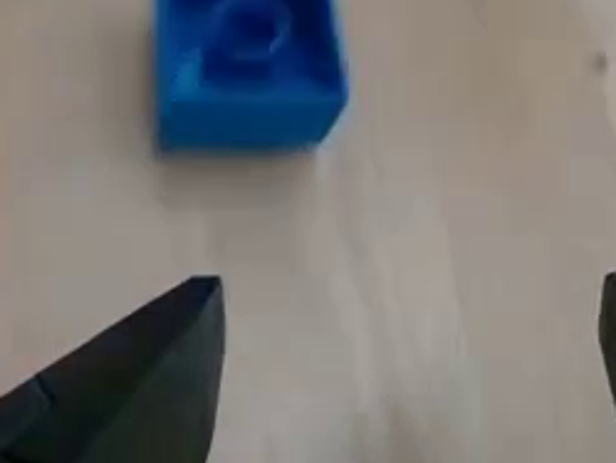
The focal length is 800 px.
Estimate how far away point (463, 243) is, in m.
0.157
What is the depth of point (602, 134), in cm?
17.8
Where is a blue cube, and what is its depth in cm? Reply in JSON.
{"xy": [248, 63], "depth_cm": 13.8}
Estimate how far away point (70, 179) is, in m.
0.142
